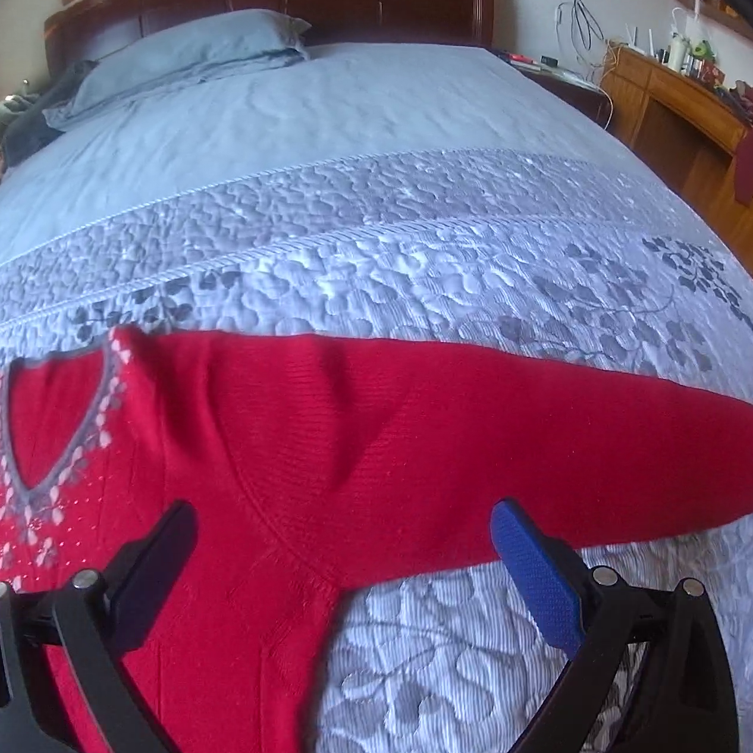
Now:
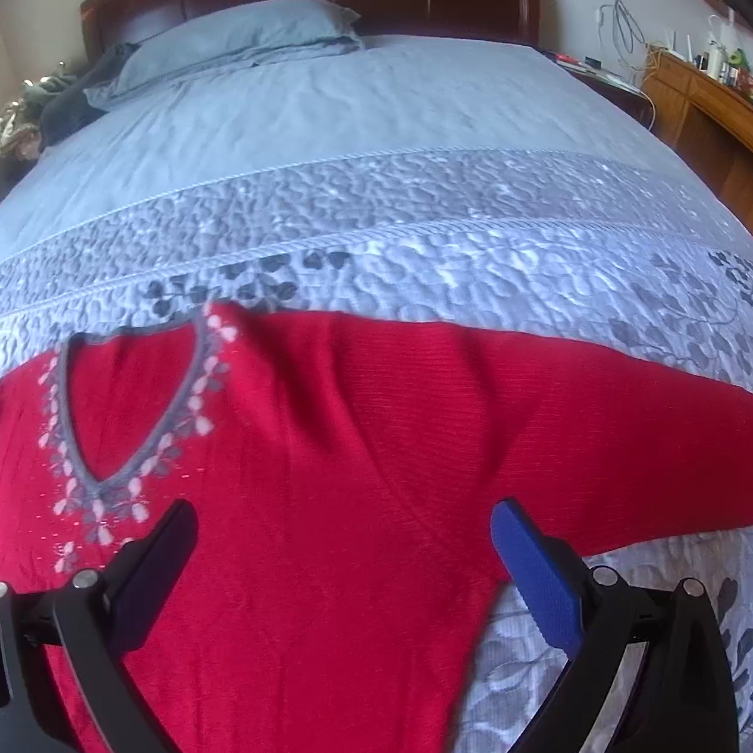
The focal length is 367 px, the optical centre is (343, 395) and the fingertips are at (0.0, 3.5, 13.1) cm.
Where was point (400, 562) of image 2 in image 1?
[250, 564]
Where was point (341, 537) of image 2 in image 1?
[202, 539]
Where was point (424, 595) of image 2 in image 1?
[272, 597]
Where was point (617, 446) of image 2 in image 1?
[486, 453]
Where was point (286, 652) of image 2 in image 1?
[161, 649]
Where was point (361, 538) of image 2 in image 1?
[219, 540]
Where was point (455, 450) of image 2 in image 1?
[305, 459]
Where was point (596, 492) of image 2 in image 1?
[456, 502]
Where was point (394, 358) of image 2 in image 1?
[261, 372]
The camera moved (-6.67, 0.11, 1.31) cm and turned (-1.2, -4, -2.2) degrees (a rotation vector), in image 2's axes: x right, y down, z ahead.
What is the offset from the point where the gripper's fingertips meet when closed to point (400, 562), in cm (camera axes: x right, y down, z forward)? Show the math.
Same point in image 1: (250, 564)
Lens distortion: too large to triangulate
Depth ~ 16.3 cm
Right of the camera ~ 2.8 cm
Down from the camera ~ 8.1 cm
From the fingertips = (right, down, depth) - fingertips = (2.8, 8.1, 16.3) - (0.0, 3.5, 13.1) = (2.8, 4.6, 3.2) cm
Is that point where the fingertips would close? no
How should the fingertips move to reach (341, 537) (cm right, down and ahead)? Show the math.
Same point in image 1: (202, 539)
Lens distortion: too large to triangulate
Depth ~ 17.4 cm
Right of the camera ~ -0.1 cm
Down from the camera ~ 7.1 cm
From the fingertips = (right, down, depth) - fingertips = (-0.1, 7.1, 17.4) - (0.0, 3.5, 13.1) = (-0.1, 3.6, 4.3) cm
Is that point where the fingertips would close? no
